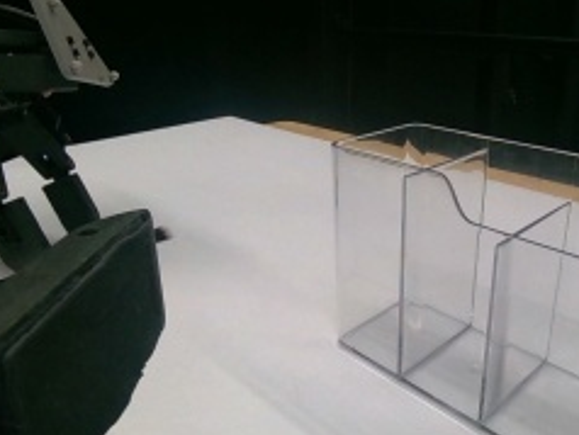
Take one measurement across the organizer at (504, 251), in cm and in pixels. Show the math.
True span ≈ 11.7 cm
Opposite edges: (462, 419), (516, 145)
Span in the image = sqrt((516 - 462)^2 + (419 - 145)^2) = 279 px
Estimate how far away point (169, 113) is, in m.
1.27
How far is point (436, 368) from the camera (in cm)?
21.7
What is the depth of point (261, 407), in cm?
22.1
